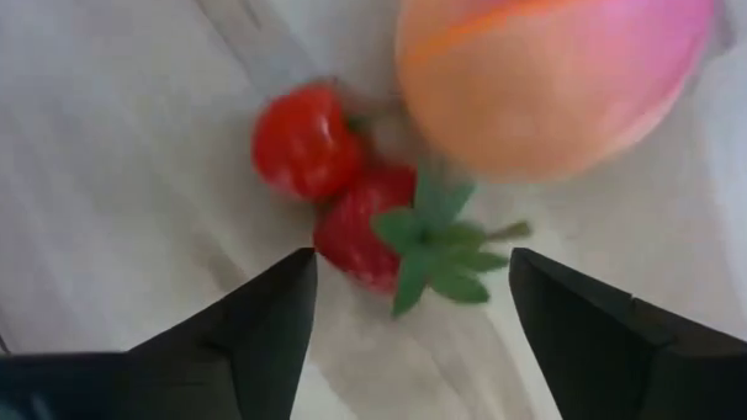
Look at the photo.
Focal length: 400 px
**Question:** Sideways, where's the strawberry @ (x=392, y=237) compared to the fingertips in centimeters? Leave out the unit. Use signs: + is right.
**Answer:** -0.9

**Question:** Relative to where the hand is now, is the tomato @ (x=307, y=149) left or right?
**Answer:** left

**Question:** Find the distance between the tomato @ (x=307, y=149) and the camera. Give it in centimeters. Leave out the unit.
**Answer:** 9.0

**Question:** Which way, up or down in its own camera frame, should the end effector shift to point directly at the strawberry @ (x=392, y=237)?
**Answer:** up

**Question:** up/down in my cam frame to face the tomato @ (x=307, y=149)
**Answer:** up

